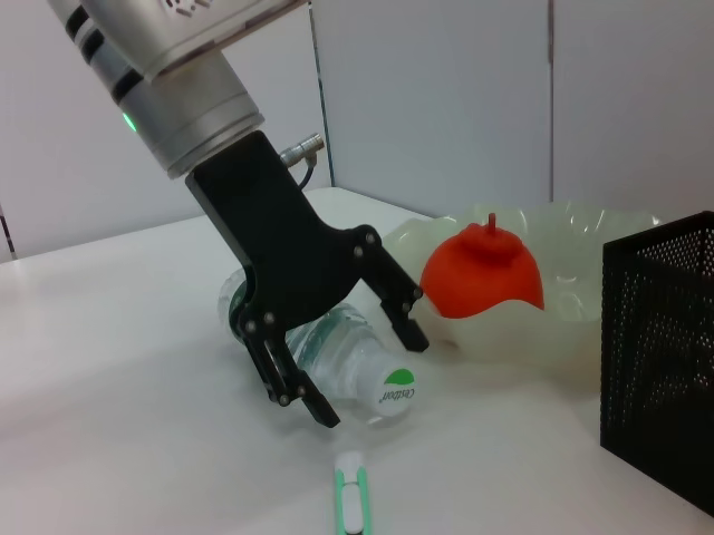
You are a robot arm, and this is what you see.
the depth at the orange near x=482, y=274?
0.443 m
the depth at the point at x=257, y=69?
0.822 m
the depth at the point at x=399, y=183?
0.775 m
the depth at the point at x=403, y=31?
0.689 m
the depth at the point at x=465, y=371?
0.427 m
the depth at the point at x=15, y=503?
0.348 m
